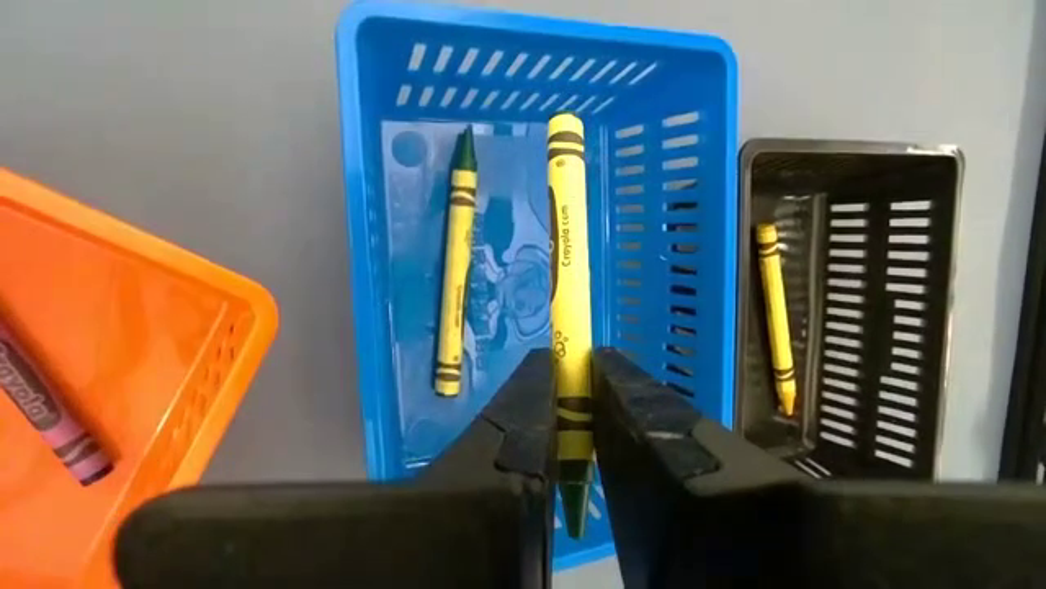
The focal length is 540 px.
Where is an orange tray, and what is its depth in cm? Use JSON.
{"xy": [147, 311], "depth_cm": 15.7}
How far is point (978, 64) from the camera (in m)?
0.282
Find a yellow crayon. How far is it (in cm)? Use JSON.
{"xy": [773, 319], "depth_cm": 24.0}
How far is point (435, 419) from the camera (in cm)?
19.3
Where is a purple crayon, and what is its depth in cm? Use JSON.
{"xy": [40, 416], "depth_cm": 14.4}
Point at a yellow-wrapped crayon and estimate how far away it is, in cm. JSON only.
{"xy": [566, 246], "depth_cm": 11.0}
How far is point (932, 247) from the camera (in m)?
0.215
